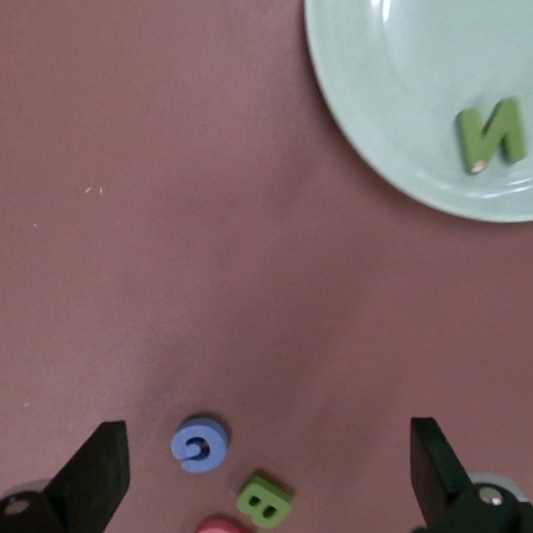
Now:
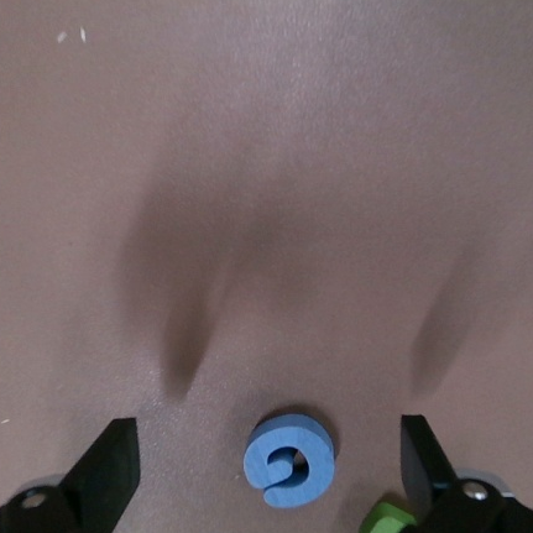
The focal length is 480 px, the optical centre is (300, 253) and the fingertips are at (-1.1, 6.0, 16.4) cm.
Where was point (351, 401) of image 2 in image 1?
[242, 412]
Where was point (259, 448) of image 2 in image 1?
[181, 436]
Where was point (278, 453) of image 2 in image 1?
[192, 440]
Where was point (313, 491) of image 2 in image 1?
[211, 464]
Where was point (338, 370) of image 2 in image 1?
[234, 394]
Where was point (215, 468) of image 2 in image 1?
[154, 444]
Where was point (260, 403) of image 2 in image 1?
[185, 409]
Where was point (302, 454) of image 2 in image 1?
[206, 442]
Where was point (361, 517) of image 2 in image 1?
[240, 482]
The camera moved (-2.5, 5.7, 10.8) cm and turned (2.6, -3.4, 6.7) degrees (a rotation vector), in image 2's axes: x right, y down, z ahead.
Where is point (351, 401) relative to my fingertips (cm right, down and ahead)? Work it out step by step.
In image 1: (242, 412)
Lens distortion: small
Corrected for the turn = (242, 412) rotated by (-2.6, 3.4, -6.7) degrees = (290, 440)
Shift in x = 290 - 351 = -61 px
Pixels from centre = 290 - 300 = -10 px
Depth = (focal length · move right - pixels from centre · move ahead) / shift = (480 · (-2.5) - (-10) · 10.8) / (-61) = (-1200 - (-108)) / (-61) = -1092 / (-61) = 17.9 cm
Right of the camera = (x - centre x) · depth / focal length = (351 - 300) · 17.9 / 480 = 1.9 cm
Down from the camera = (y - centre y) · depth / focal length = (401 - 253) · 17.9 / 480 = 5.5 cm
Offset = (right, down, depth) - fingertips = (1.9, 5.5, 17.9) - (-1.1, 6.0, 16.4) = (3.0, -0.5, 1.5) cm
Would the fingertips close on that exact spot? no
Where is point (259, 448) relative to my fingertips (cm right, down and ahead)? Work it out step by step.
In image 1: (181, 436)
Lens distortion: small
Corrected for the turn = (181, 436) rotated by (-2.6, 3.4, -6.7) degrees = (232, 470)
Shift in x = 232 - 259 = -27 px
Pixels from centre = 232 - 300 = -68 px
Depth = (focal length · move right - pixels from centre · move ahead) / shift = (480 · (-2.5) - (-68) · 10.8) / (-27) = (-1200 - (-734.4)) / (-27) = -465.6 / (-27) = 17.2 cm
Right of the camera = (x - centre x) · depth / focal length = (259 - 300) · 17.2 / 480 = -1.5 cm
Down from the camera = (y - centre y) · depth / focal length = (448 - 253) · 17.2 / 480 = 7.0 cm
Offset = (right, down, depth) - fingertips = (-1.5, 7.0, 17.2) - (-1.1, 6.0, 16.4) = (-0.4, 1.0, 0.8) cm
Would the fingertips close on that exact spot? maybe
